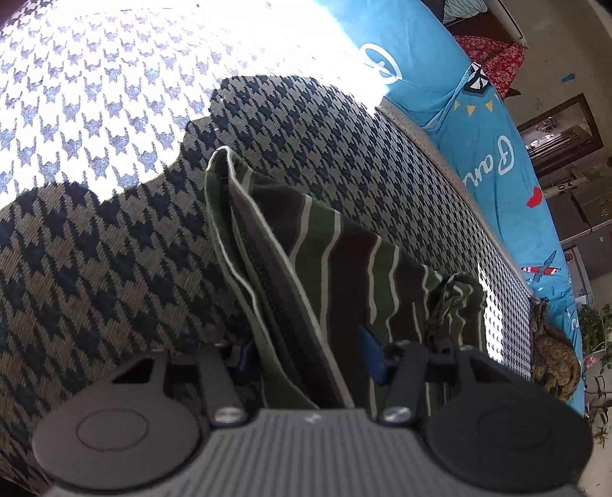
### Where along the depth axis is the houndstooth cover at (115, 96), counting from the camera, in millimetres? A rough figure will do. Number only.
136

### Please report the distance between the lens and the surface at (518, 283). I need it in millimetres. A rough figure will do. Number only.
637

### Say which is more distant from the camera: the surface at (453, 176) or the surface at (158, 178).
surface at (453, 176)

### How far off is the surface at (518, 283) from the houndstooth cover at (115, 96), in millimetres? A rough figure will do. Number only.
880

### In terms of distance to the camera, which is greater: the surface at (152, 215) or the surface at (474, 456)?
surface at (152, 215)

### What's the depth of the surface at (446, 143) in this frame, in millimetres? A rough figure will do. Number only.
425

